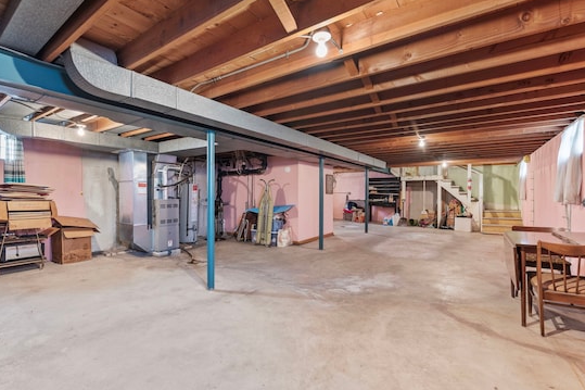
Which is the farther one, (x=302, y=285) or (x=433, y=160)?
(x=433, y=160)

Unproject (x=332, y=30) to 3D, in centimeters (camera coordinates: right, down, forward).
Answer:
(30, -125, 216)

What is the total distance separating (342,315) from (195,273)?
2503 mm

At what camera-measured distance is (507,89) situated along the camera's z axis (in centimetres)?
326

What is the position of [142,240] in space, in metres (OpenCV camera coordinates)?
(-3.19, 0.96, 5.84)

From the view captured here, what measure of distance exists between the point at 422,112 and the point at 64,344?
15.8 ft

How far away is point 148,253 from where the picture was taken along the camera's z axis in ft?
19.1

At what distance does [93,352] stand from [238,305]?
138cm

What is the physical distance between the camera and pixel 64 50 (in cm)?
205

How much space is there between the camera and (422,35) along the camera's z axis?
2332 millimetres

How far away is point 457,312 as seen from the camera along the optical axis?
10.5 feet

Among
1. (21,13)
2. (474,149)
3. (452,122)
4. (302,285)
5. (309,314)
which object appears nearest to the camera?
(21,13)

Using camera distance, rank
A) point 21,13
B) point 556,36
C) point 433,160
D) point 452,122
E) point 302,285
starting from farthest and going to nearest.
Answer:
point 433,160 → point 452,122 → point 302,285 → point 556,36 → point 21,13

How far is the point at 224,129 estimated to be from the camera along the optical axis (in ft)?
12.7

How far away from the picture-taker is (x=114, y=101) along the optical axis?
104 inches

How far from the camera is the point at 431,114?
4106 mm

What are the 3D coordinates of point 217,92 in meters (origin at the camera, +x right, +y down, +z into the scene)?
(-0.84, -1.13, 3.06)

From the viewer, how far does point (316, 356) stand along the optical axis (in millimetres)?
2226

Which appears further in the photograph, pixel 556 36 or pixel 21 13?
pixel 556 36

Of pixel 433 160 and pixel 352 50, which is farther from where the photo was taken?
pixel 433 160

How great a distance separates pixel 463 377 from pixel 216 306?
2272mm

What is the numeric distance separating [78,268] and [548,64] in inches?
261

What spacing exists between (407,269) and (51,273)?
5.76 m
